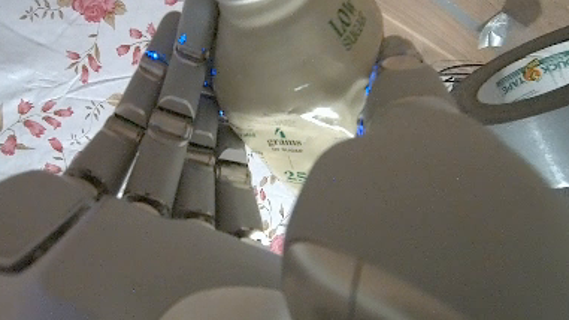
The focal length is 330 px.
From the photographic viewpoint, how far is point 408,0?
45.7 centimetres

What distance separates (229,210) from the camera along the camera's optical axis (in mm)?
126

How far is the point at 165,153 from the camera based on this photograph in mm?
99

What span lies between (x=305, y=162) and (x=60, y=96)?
0.408 metres

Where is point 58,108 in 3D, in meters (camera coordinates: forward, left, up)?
(0.391, 0.307, 0.064)

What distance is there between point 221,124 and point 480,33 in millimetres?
515

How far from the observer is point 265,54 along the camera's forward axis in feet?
0.368

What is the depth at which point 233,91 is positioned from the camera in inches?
4.73

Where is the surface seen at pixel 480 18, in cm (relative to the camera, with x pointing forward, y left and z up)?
(47.8, -23.2, 16.4)

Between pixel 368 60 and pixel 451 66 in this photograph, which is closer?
pixel 368 60

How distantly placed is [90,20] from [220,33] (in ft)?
1.268

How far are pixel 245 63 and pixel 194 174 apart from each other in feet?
0.135

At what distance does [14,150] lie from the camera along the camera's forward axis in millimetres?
364

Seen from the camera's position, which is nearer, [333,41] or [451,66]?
[333,41]

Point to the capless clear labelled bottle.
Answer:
(290, 15)

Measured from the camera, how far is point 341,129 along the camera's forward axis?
0.120 metres

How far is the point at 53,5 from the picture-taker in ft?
1.174

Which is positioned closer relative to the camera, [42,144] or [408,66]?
[408,66]
